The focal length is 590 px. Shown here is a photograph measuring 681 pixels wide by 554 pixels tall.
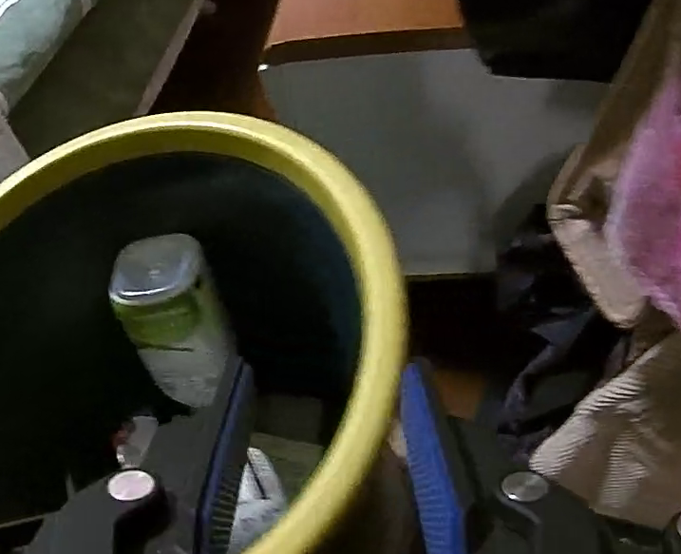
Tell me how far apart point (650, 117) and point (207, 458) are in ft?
0.496

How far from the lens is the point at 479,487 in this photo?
0.080 metres

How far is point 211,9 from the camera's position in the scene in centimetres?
183.1

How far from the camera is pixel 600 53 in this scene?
27.5cm

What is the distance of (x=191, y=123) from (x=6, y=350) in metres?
0.152

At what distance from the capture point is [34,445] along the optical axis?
274mm

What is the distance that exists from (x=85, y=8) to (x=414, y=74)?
629mm

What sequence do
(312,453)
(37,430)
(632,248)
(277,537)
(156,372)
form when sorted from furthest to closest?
(312,453) → (156,372) → (37,430) → (632,248) → (277,537)

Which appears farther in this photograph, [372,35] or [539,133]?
[539,133]

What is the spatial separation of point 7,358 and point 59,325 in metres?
0.037

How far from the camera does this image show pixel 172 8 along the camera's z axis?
1196 millimetres

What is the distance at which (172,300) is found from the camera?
28.1 centimetres

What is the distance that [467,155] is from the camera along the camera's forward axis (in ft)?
1.951

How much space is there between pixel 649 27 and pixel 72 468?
34.8 centimetres

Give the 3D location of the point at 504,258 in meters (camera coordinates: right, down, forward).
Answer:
(0.189, -0.019, 0.656)

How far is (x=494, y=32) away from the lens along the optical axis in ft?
0.992

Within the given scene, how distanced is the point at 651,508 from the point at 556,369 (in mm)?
245

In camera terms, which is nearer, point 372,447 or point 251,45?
point 372,447

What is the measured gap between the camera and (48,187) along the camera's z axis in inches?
10.52

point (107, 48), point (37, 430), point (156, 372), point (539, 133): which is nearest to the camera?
point (37, 430)

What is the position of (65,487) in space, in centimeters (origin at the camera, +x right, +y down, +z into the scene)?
(-15.1, 11.9, 28.5)

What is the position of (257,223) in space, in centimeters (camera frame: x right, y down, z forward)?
(-3.9, -2.5, 27.8)

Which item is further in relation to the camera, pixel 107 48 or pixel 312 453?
pixel 107 48
